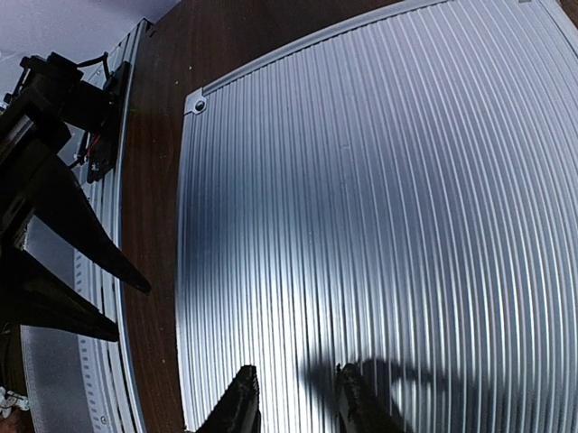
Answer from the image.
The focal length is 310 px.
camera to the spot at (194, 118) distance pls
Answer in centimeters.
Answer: 16.4
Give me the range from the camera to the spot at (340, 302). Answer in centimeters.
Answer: 9.8
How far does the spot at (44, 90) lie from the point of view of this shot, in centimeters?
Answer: 25.9
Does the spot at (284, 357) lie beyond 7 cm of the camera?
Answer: Yes
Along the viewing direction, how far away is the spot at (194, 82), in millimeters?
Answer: 278
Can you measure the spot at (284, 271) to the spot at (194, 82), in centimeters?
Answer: 24.6
